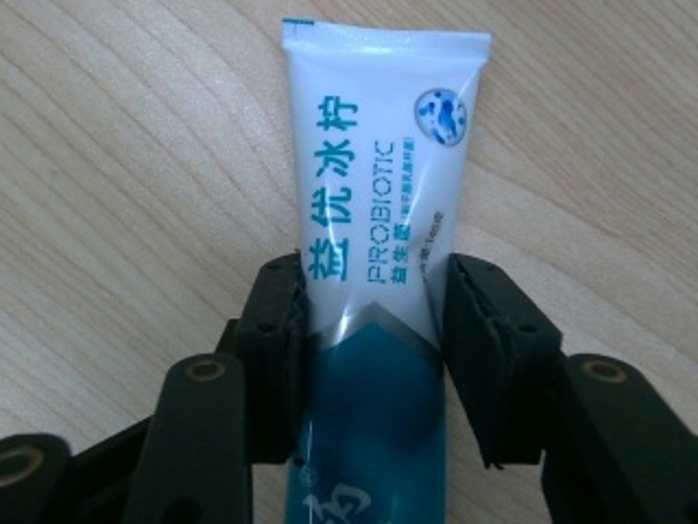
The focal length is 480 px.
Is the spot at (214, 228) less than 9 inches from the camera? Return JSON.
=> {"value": true}
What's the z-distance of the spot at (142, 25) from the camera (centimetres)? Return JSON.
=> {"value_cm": 11.5}
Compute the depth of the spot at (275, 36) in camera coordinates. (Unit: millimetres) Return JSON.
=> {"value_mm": 115}
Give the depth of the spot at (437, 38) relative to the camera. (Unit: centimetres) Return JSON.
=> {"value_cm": 9.7}
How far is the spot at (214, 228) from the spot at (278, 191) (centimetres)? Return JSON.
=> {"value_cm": 1.7}
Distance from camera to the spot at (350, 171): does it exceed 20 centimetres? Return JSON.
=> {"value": false}
